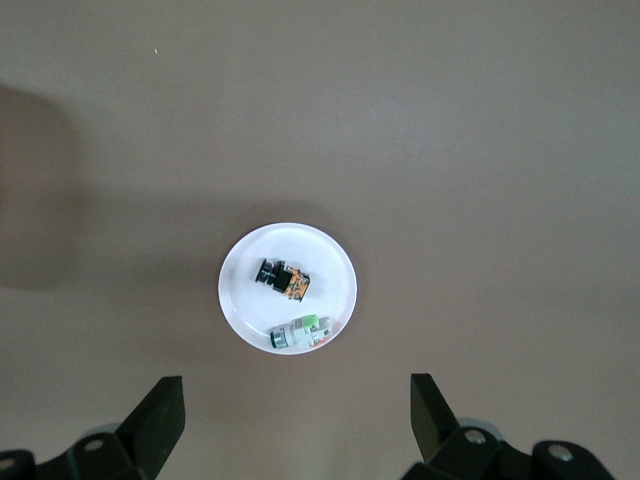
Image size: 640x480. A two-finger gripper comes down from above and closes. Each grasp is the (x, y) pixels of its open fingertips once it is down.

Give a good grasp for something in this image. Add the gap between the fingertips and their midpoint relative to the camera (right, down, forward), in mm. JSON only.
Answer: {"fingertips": [[275, 293], [293, 258]], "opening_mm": 55, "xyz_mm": [-51, 46, 522]}

